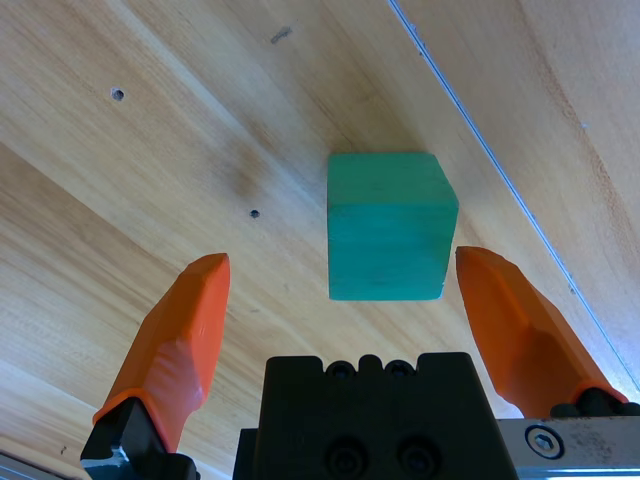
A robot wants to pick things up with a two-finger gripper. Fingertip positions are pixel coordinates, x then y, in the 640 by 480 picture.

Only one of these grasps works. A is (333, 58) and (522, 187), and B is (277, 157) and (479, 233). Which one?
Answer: B

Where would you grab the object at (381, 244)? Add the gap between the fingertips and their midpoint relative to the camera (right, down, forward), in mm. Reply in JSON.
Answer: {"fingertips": [[299, 210], [461, 209]], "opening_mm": 63, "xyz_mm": [24, -13, 154]}

